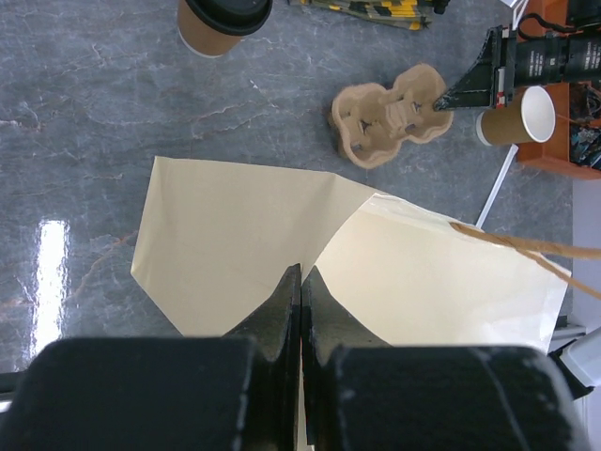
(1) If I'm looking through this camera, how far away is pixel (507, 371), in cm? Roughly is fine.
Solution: 3cm
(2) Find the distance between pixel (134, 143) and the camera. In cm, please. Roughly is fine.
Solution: 38cm
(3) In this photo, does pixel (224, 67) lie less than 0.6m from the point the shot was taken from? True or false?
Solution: True
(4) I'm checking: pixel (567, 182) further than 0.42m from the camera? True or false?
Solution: True
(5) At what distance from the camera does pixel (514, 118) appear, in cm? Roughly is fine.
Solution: 57cm
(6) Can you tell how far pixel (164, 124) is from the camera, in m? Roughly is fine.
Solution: 0.40m
